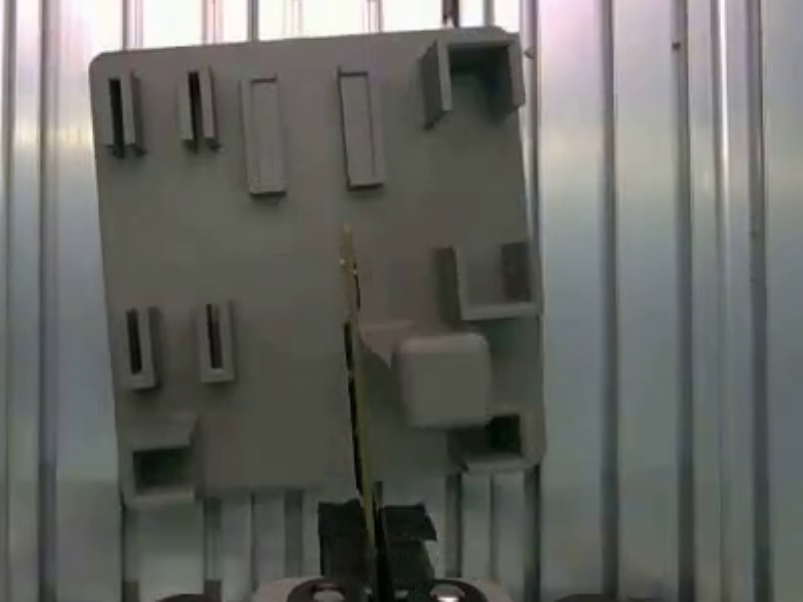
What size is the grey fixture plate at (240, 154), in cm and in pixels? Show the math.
Physical span ≈ 21.5 cm
Opposite edges: (302, 41), (338, 483)
Span in pixels = sqrt((338 - 302)^2 + (483 - 41)^2) = 443 px
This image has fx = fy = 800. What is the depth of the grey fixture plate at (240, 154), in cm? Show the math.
Depth = focal length * physical span / span in pixels = 800 * 21.5 / 443 = 38.8 cm
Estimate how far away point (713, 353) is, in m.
0.403
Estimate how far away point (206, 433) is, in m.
0.382
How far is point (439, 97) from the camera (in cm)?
36.1
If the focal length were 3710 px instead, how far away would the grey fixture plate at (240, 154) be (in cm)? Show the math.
Depth = focal length * physical span / span in pixels = 3710 * 21.5 / 443 = 180.1 cm
